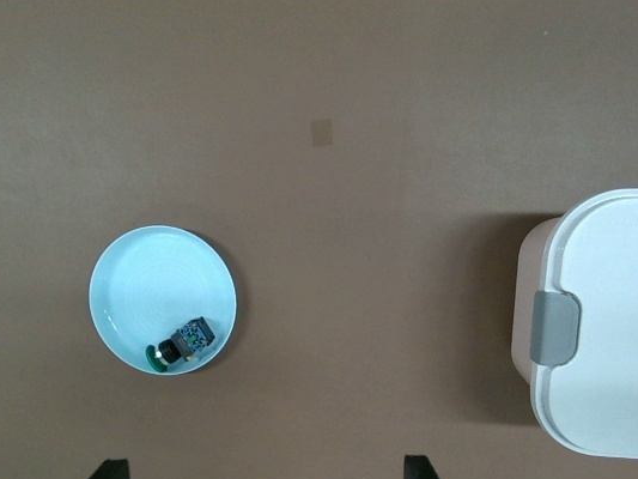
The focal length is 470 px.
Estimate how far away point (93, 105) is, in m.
0.56
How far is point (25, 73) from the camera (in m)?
0.56
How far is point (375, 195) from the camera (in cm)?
54.7
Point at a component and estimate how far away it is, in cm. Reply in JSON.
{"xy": [181, 341], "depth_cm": 55.8}
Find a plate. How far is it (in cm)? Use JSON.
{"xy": [147, 291], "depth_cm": 58.6}
